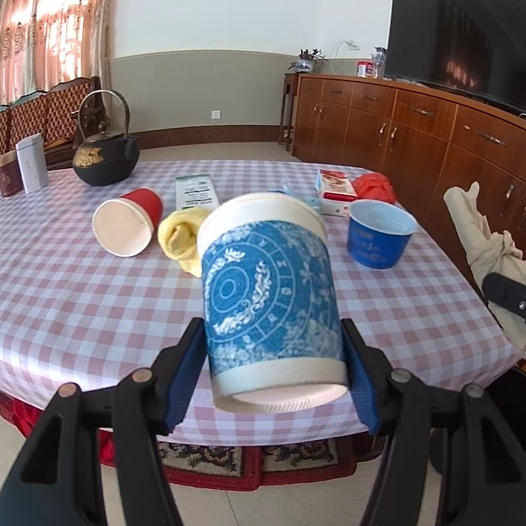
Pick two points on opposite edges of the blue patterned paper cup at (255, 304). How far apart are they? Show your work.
Physical size ≈ 5.4 cm
Edge pixels: (203, 311), (335, 294)
Size in pixels = sqrt((335 - 203)^2 + (311 - 294)^2) = 133 px
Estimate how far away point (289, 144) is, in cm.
235.6
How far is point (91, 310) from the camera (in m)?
0.207
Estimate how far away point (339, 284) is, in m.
0.263
